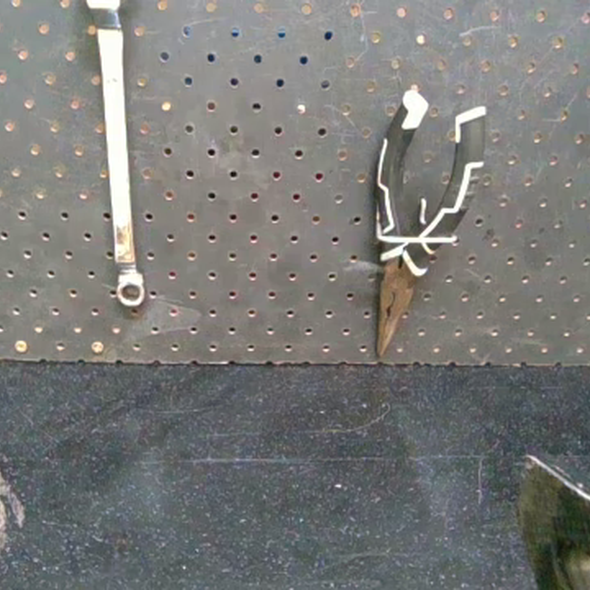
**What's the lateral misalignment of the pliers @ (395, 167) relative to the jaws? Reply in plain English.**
Approximately 7.3 centimetres right.

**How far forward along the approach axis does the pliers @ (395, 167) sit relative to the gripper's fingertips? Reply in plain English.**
The pliers @ (395, 167) are 25.7 centimetres ahead.

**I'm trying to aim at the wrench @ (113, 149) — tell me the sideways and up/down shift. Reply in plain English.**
Needs 9.4 centimetres left and 1.2 centimetres up to point at the wrench @ (113, 149).

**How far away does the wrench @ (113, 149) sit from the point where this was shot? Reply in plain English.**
The wrench @ (113, 149) sits about 31.0 centimetres away.

